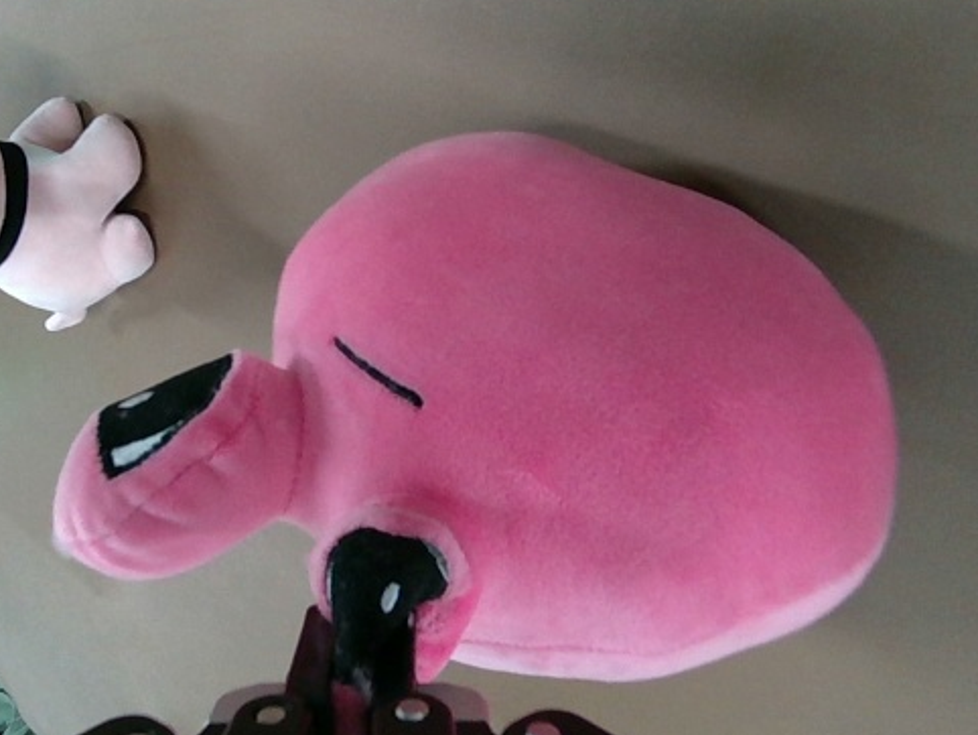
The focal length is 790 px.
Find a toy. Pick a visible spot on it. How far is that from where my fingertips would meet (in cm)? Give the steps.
Where the fingertips would meet: at (361, 648), depth ≈ 16.4 cm
Toy: at (573, 421), depth ≈ 17.3 cm
Forward = object depth - fingertip depth = 17.3 - 16.4 = 0.9 cm
Right of the fingertips ≈ 4.6 cm
Down from the fingertips ≈ -4.7 cm
Distance = √(forward² + right² + down²) = √(0.9² + 4.6² + (-4.7)²) = 6.6 cm
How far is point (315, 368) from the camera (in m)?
0.18
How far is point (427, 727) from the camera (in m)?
0.11
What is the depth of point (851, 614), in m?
0.30
